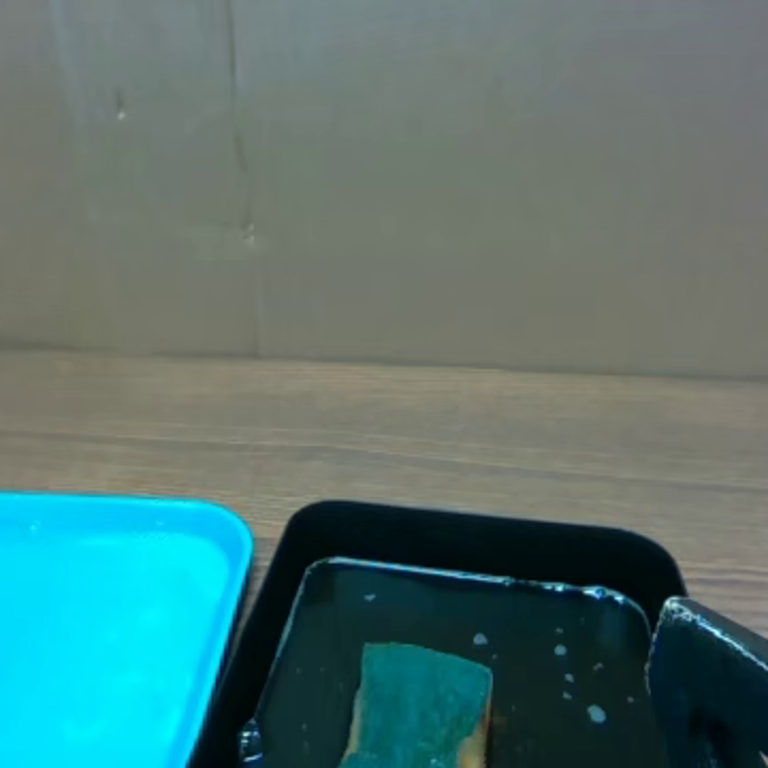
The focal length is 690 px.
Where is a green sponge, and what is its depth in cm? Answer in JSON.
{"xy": [419, 715], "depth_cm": 26.2}
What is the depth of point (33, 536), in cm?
41.6
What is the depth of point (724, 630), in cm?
8.0
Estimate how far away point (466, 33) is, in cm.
50.9
